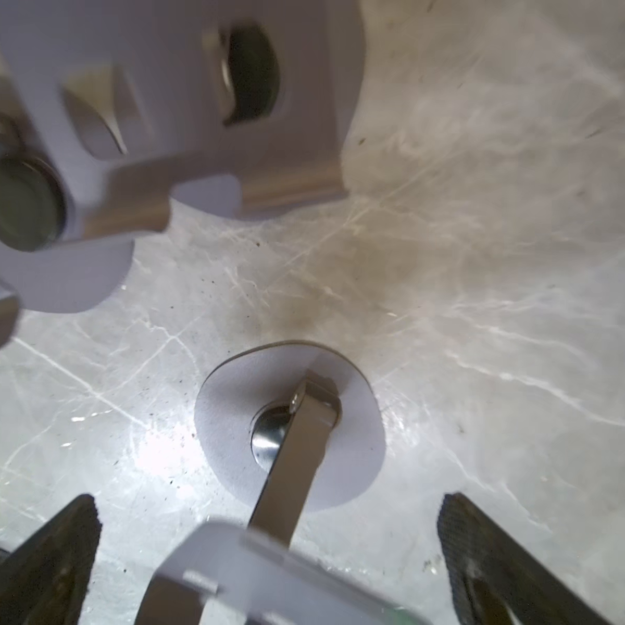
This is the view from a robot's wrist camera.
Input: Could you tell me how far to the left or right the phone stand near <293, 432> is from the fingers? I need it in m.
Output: right: 0.010
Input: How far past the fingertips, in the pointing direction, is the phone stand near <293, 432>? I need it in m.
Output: 0.034
